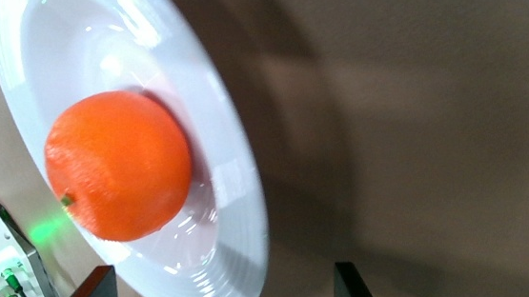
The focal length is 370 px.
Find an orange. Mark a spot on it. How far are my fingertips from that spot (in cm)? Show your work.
Where the fingertips would meet: pixel (226, 268), depth ~ 16.4 cm
Orange: pixel (118, 161), depth ~ 15.8 cm
Forward = object depth - fingertip depth = 15.8 - 16.4 = -0.6 cm
Right of the fingertips ~ -4.6 cm
Down from the fingertips ~ -4.8 cm
Total distance = sqrt(forward**2 + right**2 + down**2) = sqrt((-0.6)**2 + (-4.6)**2 + (-4.8)**2) = 6.7 cm
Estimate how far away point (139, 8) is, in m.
0.131
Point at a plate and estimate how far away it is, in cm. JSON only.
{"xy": [80, 24], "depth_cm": 18.8}
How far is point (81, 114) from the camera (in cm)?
16.6
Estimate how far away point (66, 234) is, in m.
0.444
